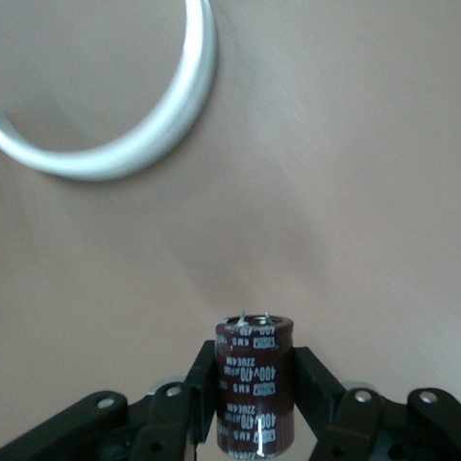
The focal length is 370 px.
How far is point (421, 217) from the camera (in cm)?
21.6
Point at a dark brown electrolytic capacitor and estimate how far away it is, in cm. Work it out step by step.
Pixel: (254, 352)
Endpoints: (220, 386), (292, 386)
Size in the image = 292 - 220 = 72 px
Real size ≈ 2.7 cm
Distance from the camera = focal length · real size / size in the image = 370 · 2.7 / 72 = 13.9 cm
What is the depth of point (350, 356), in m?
0.221
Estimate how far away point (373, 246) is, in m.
0.219
